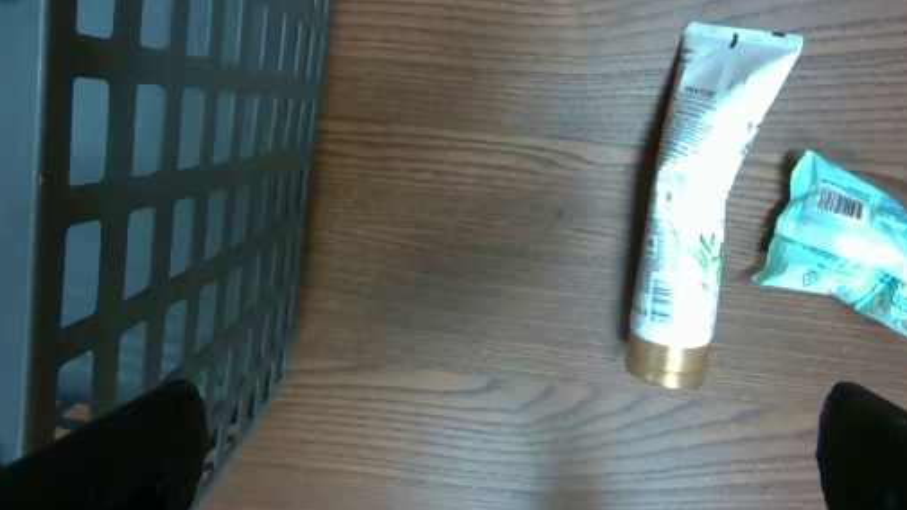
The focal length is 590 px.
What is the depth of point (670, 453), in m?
0.392
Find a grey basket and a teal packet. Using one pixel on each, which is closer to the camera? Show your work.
Grey basket: pixel (124, 81), depth ≈ 15.2 cm
Teal packet: pixel (866, 254), depth ≈ 32.2 cm
Compare the depths: 15.2 < 32.2
Answer: grey basket
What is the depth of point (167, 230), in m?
0.189
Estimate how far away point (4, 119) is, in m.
0.120
